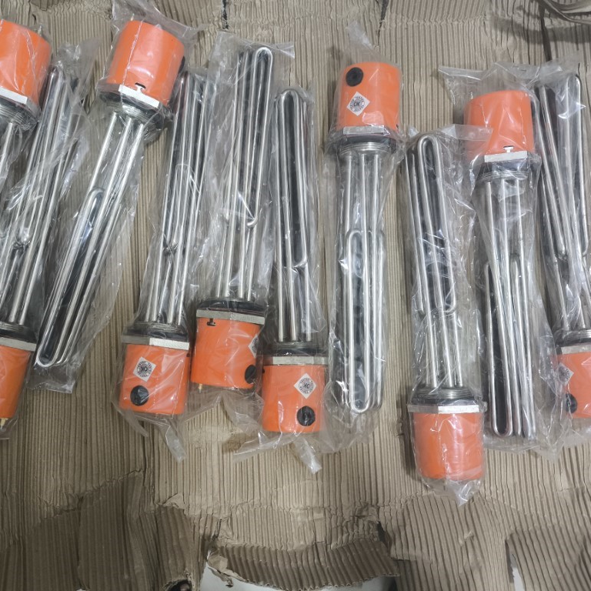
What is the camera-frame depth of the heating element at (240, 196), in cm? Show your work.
Edge pixels: (264, 46), (220, 388)
Real size across the line of sight ≈ 40.9 cm
Size in the image = √((264 - 220)² + (388 - 46)²) = 345 px
Focal length ≈ 570 px
Distance = focal length · real size / size in the image = 570 · 40.9 / 345 = 67.6 cm
